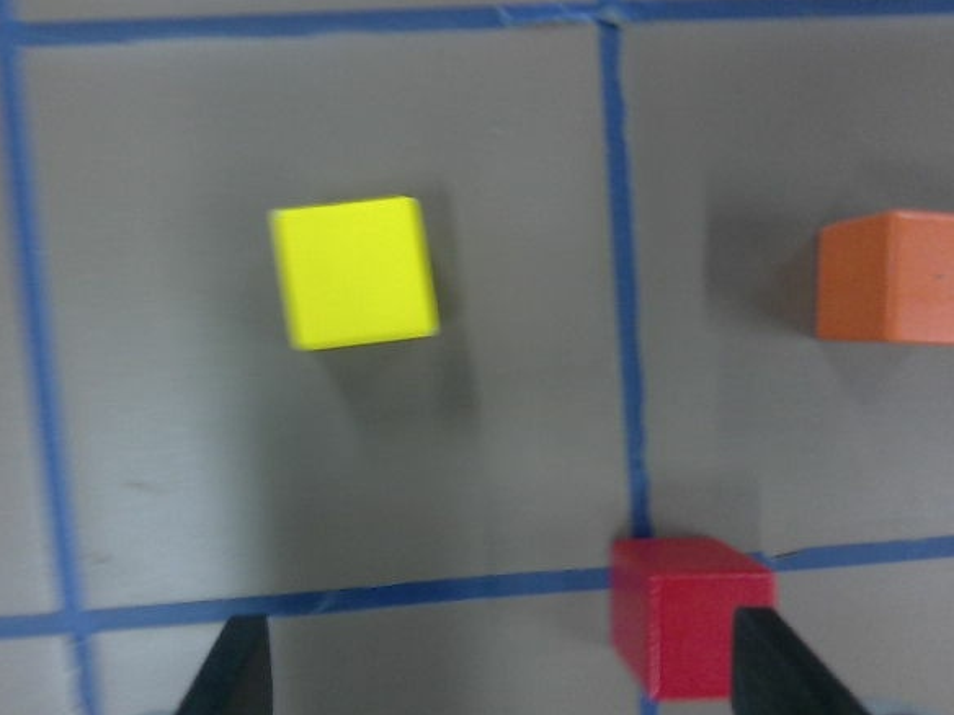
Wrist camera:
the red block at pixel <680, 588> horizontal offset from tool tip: Right by 77 millimeters.
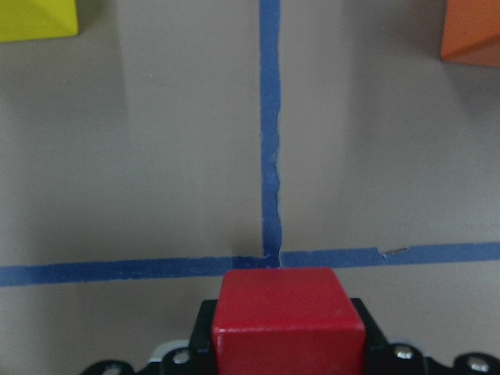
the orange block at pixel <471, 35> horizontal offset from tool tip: Right by 80 millimeters.
